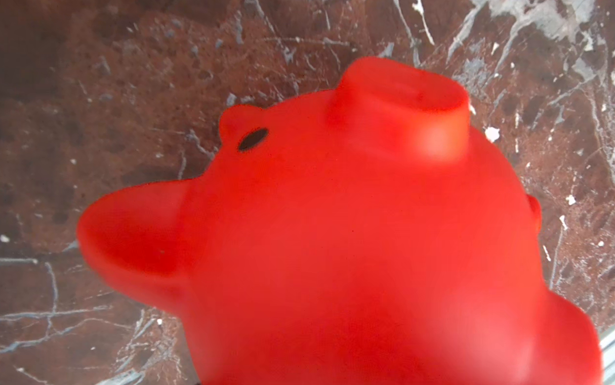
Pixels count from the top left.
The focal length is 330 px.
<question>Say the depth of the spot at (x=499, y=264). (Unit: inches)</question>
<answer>Around 2.4 inches.</answer>
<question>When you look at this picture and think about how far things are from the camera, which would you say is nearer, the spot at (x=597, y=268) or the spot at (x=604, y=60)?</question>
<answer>The spot at (x=604, y=60), I think.</answer>
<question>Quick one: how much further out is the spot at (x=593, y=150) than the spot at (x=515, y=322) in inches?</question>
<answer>Around 4.7 inches deeper.</answer>
